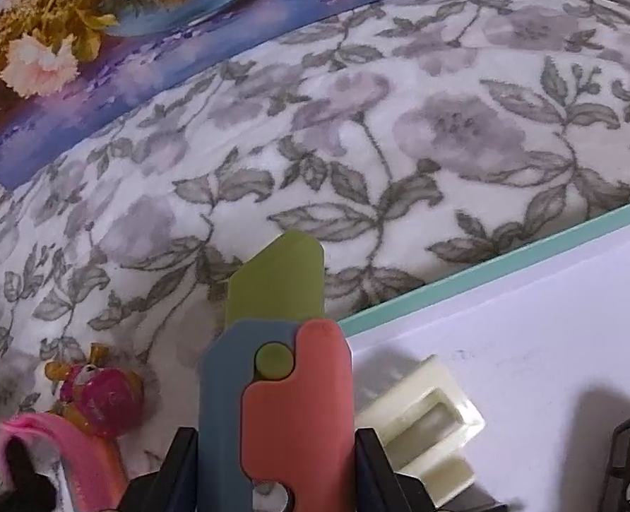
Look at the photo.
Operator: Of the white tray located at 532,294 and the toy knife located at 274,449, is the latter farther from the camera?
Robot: No.
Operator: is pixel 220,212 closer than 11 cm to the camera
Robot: No.
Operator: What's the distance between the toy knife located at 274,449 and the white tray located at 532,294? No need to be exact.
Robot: 14 cm.
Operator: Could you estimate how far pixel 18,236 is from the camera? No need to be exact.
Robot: 36 cm.
